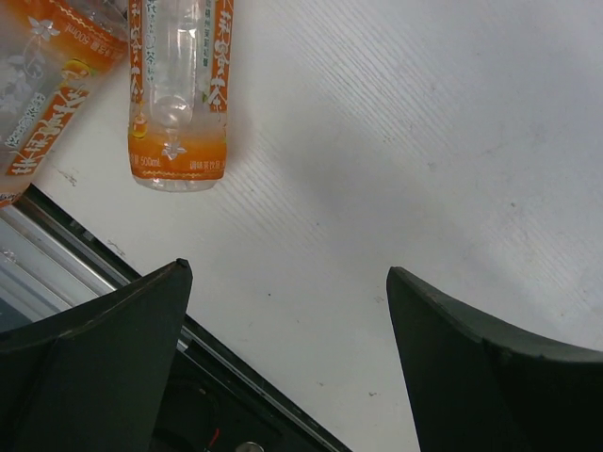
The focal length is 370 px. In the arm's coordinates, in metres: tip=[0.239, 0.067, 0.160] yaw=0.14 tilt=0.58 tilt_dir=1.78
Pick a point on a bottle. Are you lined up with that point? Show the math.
Bottle: at (179, 37)
Spot straight below the gripper: (305, 193)
Offset right in the picture ≈ -0.069 m
Offset up in the picture ≈ 0.102 m
Picture right, in the arm's axes = (cos(yaw), sin(yaw)) = (cos(0.14), sin(0.14)) = (0.990, 0.140)
Picture up, in the arm's axes = (-sin(yaw), cos(yaw)) = (-0.140, 0.990)
Move = offset right * picture right + offset up * picture up = -0.069 * (0.990, 0.140) + 0.102 * (-0.140, 0.990) = (-0.083, 0.091) m
Goal = tip + move = (0.239, 0.067) + (-0.083, 0.091) = (0.156, 0.158) m
Distance to move = sqrt((-0.083)^2 + 0.091^2) = 0.123 m
Lined up (within 0.02 m)? 0.123 >= 0.02, so no
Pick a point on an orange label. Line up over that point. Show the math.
Orange label: at (68, 99)
Spot straight below the gripper: (305, 193)
Offset right in the picture ≈ -0.158 m
Offset up in the picture ≈ 0.070 m
Picture right, in the arm's axes = (cos(yaw), sin(yaw)) = (cos(0.14), sin(0.14)) = (0.990, 0.140)
Picture up, in the arm's axes = (-sin(yaw), cos(yaw)) = (-0.140, 0.990)
Move = offset right * picture right + offset up * picture up = -0.158 * (0.990, 0.140) + 0.070 * (-0.140, 0.990) = (-0.166, 0.047) m
Goal = tip + move = (0.239, 0.067) + (-0.166, 0.047) = (0.073, 0.114) m
Distance to move = sqrt((-0.166)^2 + 0.047^2) = 0.173 m
Lined up already (within 0.02 m)? 0.173 >= 0.02, so no
